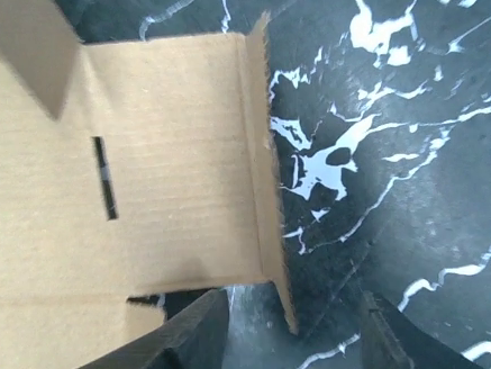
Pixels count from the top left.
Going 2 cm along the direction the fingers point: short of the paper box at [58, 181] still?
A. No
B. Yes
B. Yes
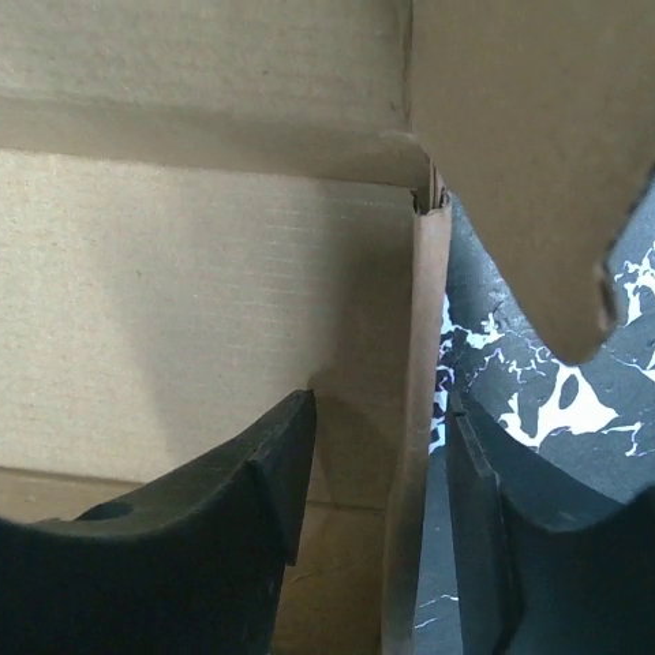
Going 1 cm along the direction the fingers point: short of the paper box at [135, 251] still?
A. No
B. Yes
B. Yes
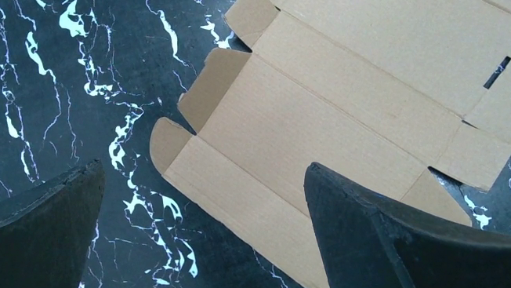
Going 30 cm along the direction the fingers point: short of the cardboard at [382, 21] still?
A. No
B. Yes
A. No
